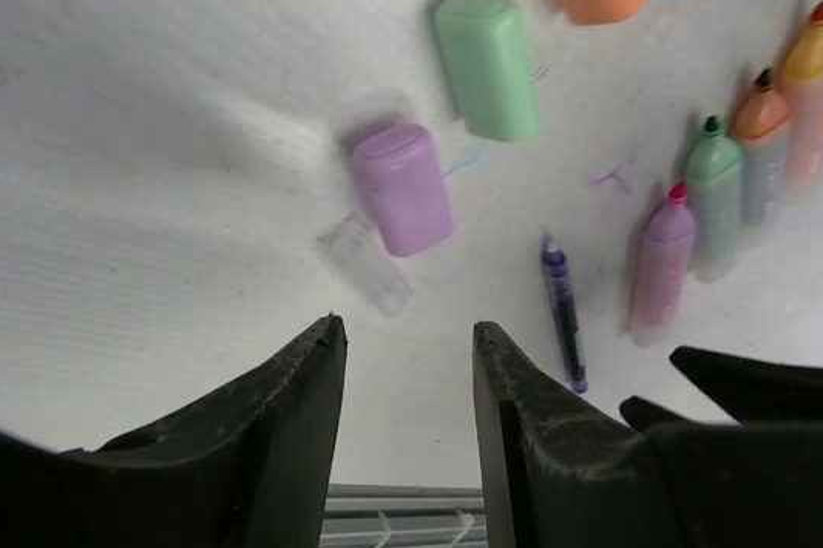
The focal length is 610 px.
Operator: Ignoring left-right and up-down, how far ahead of the fingers along the gripper's pointing direction is the green pen at [479, 27]? (in metres) Answer in JSON.
Robot: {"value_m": 0.063}
Operator: Hey, is the pink highlighter at [397, 165] within 0.09 m of your fingertips right now? Answer in JSON.
Robot: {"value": true}
Operator: For this frame, decide whether the end effector is aligned with the green pen at [479, 27] to within 0.02 m. Answer in JSON.
Robot: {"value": false}
Operator: Given the gripper's current pointing direction, how far ahead of the fingertips is the purple pen at [555, 260]? (in metres) Answer in JSON.
Robot: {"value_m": 0.077}
Operator: Where is the purple pen at [555, 260] left-right relative to the gripper fingers, and how far? (in metres) Answer in JSON. Use signs: + is right.
Robot: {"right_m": 0.056}
